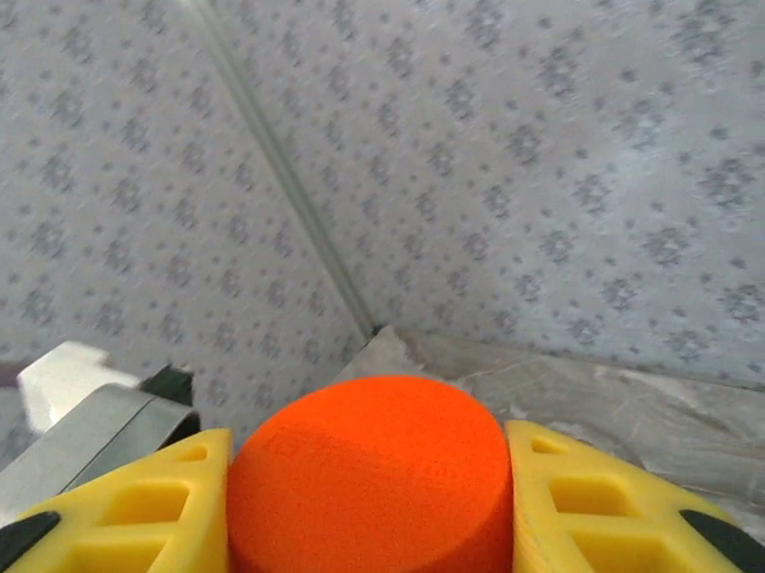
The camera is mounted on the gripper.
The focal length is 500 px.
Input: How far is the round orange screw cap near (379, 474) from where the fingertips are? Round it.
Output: 2 cm, roughly.
